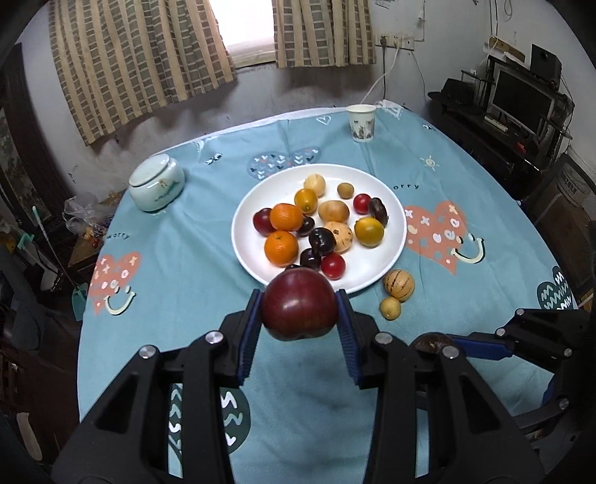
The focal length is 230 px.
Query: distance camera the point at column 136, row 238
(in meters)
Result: 0.382 meters
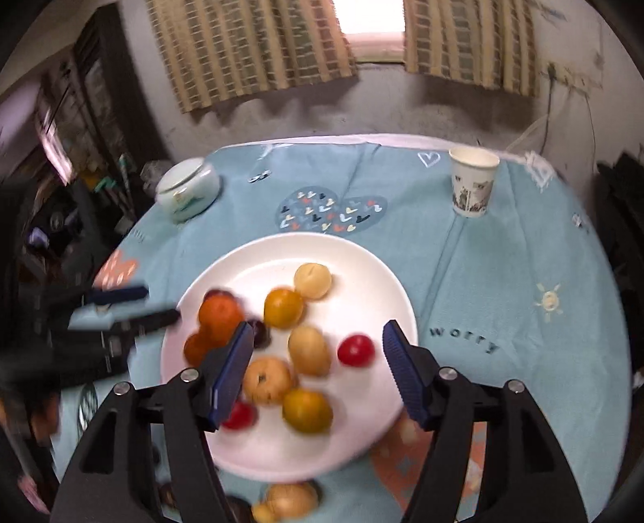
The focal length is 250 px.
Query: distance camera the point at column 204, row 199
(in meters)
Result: 0.417 meters
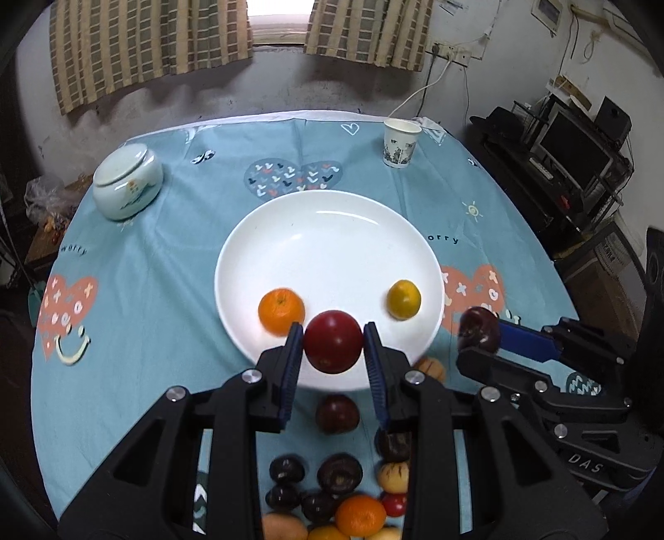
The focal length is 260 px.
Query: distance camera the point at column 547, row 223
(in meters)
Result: 0.715 meters
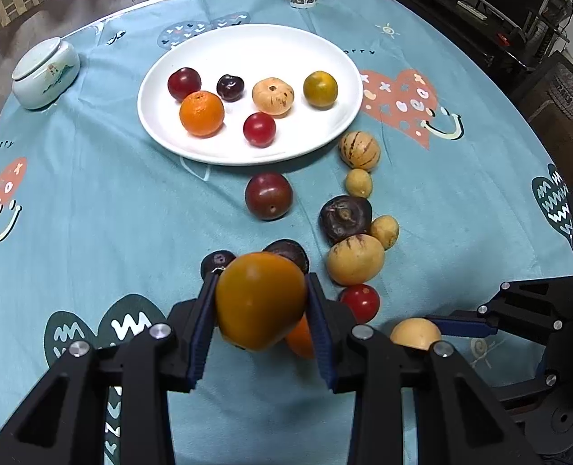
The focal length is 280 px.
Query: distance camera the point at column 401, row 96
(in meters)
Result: 0.307 meters
